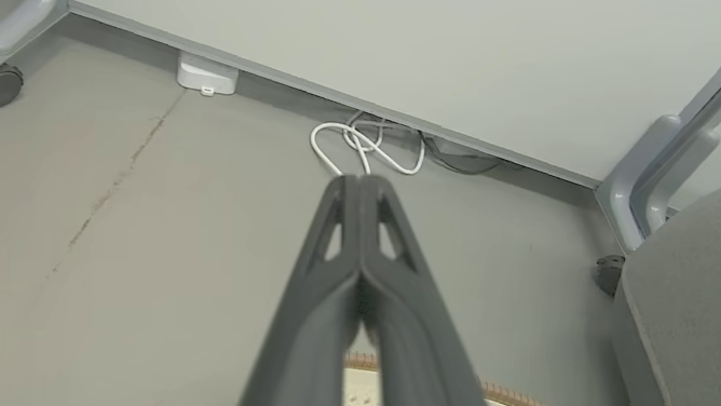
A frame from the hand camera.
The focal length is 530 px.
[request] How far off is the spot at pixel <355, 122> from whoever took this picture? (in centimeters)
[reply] Depth: 90.2 cm.
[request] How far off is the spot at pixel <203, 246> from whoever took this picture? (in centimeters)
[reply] Depth: 64.1 cm.
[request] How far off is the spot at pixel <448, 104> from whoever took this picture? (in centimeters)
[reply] Depth: 82.6 cm.
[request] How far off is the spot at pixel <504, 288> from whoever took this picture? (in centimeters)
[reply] Depth: 76.6 cm.
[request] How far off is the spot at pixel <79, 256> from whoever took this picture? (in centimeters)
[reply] Depth: 57.7 cm.
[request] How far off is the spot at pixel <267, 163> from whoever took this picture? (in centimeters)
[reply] Depth: 77.3 cm.
